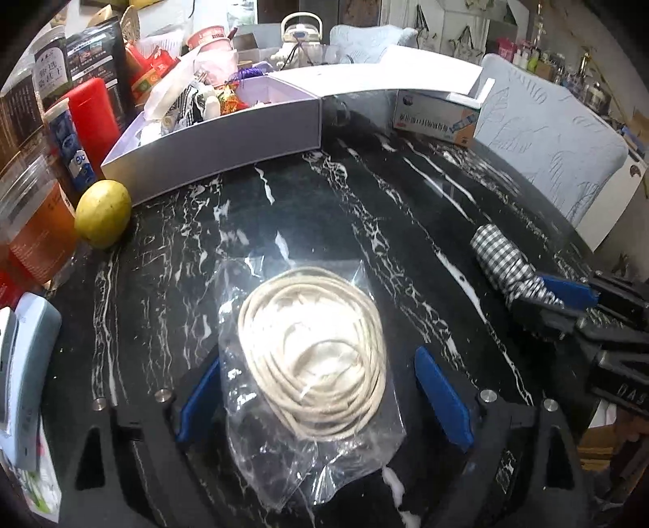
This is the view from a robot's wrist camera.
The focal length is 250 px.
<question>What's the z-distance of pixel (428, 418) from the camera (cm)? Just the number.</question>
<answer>9.9</answer>
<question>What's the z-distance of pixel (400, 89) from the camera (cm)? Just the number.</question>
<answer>21.1</answer>
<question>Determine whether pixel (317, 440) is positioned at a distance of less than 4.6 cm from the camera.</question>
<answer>No.</answer>
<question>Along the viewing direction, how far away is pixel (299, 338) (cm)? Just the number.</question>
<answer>10.1</answer>
